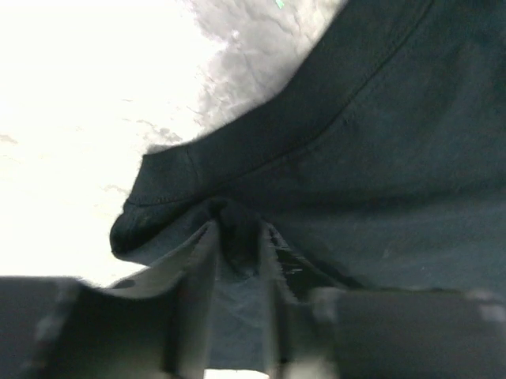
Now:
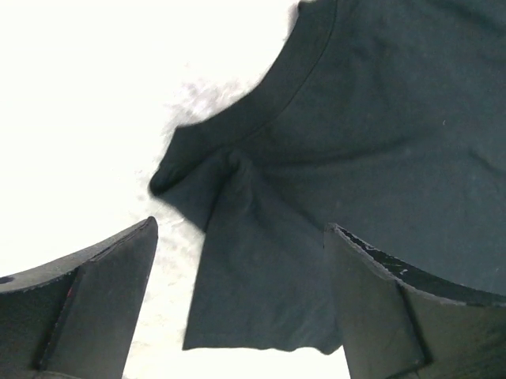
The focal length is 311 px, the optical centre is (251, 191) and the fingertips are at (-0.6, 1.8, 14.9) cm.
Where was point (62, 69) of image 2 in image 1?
out of view
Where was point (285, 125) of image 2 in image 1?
[317, 159]
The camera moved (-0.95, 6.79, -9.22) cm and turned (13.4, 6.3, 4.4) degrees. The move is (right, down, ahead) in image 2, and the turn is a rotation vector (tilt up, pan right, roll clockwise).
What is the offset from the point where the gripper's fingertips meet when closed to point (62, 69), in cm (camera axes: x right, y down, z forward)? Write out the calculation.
Match in image 1: out of view, so can't triangulate
Depth by eye ≈ 20.1 cm
Right of the camera ≈ -12.5 cm
Down from the camera ≈ -8.1 cm
Offset = (right, down, depth) - fingertips = (-12.5, -8.1, 20.1) - (-0.6, 1.8, 14.9) = (-11.9, -9.9, 5.2) cm
Between the fingers? no
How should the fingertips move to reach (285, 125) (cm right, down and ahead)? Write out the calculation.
Match in image 1: (317, 159)
Lens distortion: small
With the camera's turn undone = (317, 159) rotated by (-13.4, -6.3, -4.4) degrees = (282, 228)
Parallax in y = 228 - 125 = 103 px
Pixels from centre = 228 - 191 = 37 px
Depth = (focal length × move down - pixels from centre × move ahead) / parallax = (311 × 6.79 - 37 × (-9.22)) / 103 = (2111.69 - (-341.14)) / 103 = 2452.83 / 103 = 23.8 cm
Right of the camera = (x - centre x) × depth / focal length = (285 - 251) × 23.8 / 311 = 2.6 cm
Down from the camera = (y - centre y) × depth / focal length = (125 - 191) × 23.8 / 311 = -5.1 cm
Offset = (right, down, depth) - fingertips = (2.6, -5.1, 23.8) - (-0.6, 1.8, 14.9) = (3.2, -6.9, 8.9) cm
Between the fingers? no
